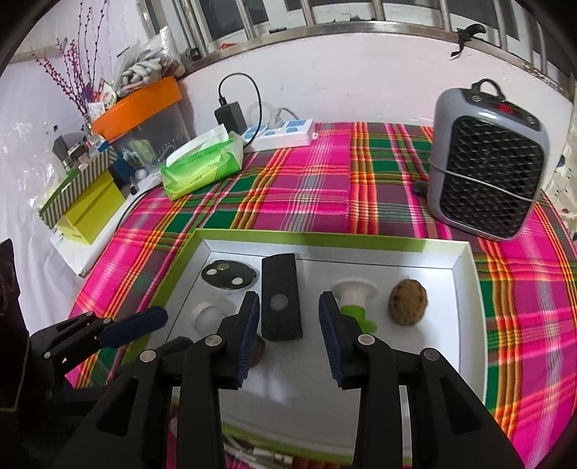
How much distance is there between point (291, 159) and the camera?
0.321m

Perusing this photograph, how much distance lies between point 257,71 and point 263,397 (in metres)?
0.553

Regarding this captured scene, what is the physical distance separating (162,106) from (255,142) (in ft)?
0.937

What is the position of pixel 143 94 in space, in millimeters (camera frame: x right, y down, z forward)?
(-317, -326, 332)

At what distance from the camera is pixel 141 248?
0.876 ft

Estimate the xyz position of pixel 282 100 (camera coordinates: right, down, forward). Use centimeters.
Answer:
(-1.1, -31.9, 42.6)

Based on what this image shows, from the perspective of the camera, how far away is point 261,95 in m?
0.430

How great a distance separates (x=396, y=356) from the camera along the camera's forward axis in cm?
6.9

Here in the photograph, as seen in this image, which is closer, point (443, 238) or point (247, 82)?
point (443, 238)

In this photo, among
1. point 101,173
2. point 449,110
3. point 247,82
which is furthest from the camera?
point 247,82

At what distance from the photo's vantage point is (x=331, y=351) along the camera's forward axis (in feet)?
0.265

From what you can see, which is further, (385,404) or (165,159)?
(165,159)

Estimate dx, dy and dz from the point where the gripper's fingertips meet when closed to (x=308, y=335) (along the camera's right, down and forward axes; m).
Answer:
(0.014, 0.030, 0.019)

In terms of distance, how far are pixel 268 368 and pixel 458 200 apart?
20.3 cm

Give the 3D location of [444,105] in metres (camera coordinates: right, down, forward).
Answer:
(0.121, -0.104, 0.113)

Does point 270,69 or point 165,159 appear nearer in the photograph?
point 270,69

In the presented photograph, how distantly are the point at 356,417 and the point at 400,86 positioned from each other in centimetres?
49.7

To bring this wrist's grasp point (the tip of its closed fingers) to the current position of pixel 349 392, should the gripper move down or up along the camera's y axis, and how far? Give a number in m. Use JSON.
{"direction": "down", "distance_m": 0.060}

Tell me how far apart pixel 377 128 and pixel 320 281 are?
33.7cm

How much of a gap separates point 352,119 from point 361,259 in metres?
0.373

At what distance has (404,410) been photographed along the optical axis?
9.6 cm

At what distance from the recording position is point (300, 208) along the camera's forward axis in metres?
0.239

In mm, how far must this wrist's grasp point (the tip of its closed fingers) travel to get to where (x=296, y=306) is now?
16

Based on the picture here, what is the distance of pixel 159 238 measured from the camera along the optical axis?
0.270 m

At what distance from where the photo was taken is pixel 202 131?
552 millimetres

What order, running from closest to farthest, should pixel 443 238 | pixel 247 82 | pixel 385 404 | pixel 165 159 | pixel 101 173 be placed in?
pixel 385 404 → pixel 443 238 → pixel 101 173 → pixel 247 82 → pixel 165 159

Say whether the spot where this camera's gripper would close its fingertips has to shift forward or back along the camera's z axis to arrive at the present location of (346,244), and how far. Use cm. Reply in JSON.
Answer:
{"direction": "forward", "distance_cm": 3.4}
